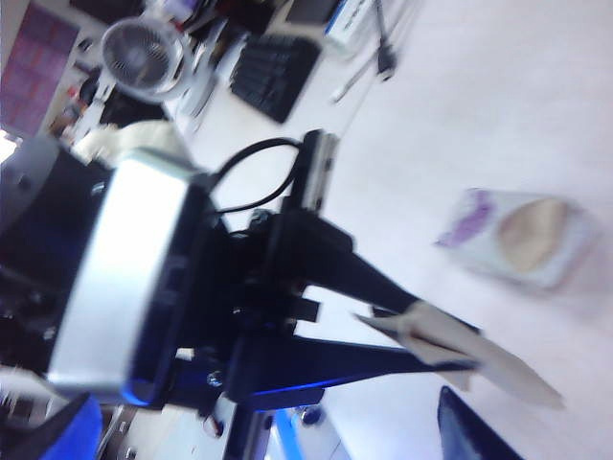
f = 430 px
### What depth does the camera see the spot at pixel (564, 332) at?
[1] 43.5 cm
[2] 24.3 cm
2

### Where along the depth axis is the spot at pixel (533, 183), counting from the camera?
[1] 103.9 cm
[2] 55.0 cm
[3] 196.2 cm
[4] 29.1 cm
4

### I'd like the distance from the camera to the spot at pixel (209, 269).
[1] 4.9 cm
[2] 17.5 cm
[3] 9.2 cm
2

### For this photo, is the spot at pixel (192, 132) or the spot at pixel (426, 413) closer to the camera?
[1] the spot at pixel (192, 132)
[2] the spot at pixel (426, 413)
2

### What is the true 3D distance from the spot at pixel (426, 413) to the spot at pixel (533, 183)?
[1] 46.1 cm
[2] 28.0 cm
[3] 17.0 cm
3

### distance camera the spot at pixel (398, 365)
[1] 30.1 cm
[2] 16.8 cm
2

